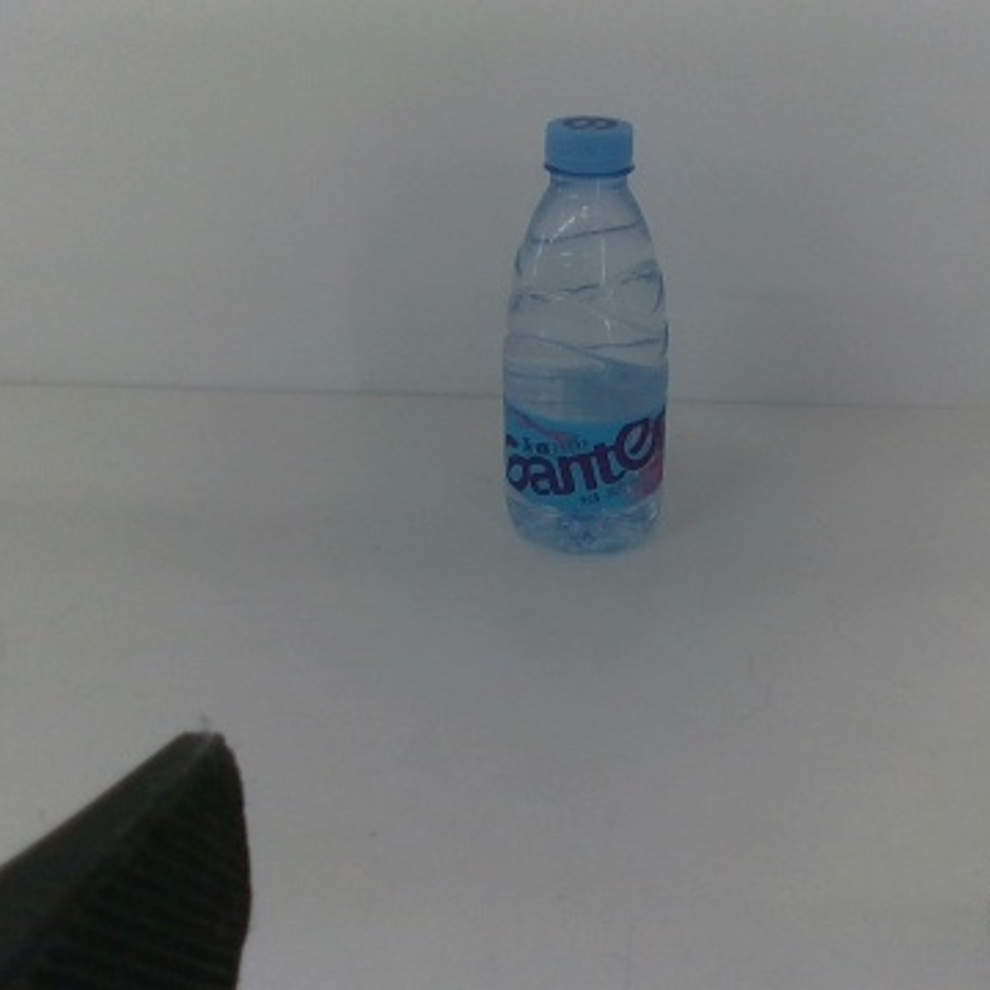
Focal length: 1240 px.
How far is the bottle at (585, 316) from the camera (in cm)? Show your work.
Actual size ≈ 16.9 cm
Edges: (585, 116), (585, 551)
Apparent size = 551 - 116 = 435 px
Distance from the camera = focal length · actual size / apparent size = 1240 · 16.9 / 435 = 48.2 cm
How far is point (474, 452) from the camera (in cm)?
59.8
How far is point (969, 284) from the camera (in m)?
0.616
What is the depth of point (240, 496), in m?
0.551
